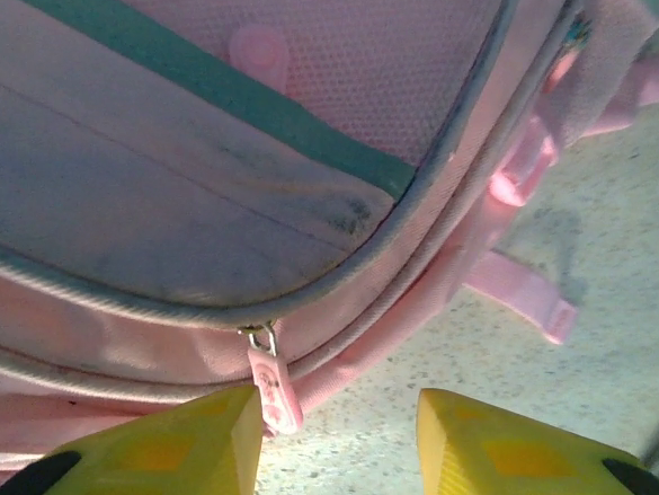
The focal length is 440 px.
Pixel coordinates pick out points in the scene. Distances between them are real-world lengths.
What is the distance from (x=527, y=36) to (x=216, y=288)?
118 mm

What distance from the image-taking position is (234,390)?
0.09 metres

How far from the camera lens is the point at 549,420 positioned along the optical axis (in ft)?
0.90

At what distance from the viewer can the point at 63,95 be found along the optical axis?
8.6cm

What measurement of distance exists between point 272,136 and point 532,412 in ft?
0.84

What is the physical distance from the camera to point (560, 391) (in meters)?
0.28

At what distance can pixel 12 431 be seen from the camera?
0.12 meters

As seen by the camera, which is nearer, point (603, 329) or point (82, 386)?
point (82, 386)

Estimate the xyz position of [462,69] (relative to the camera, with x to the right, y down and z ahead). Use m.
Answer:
(0.035, -0.046, 0.113)

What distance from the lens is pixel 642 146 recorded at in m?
0.29

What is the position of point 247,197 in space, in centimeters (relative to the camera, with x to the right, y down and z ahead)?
(-1.8, -1.1, 9.7)

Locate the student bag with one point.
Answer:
[311, 117]

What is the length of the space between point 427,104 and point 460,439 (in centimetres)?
7.8

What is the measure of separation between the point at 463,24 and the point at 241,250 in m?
0.08

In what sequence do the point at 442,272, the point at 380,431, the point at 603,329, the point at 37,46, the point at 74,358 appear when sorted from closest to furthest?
the point at 37,46
the point at 74,358
the point at 442,272
the point at 380,431
the point at 603,329

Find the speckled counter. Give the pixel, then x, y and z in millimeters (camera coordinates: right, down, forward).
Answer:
[581, 363], at (164, 75, 280)

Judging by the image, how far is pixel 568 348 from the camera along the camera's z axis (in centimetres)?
27.7

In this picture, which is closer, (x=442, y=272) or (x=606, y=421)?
(x=442, y=272)

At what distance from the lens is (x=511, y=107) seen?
138 millimetres
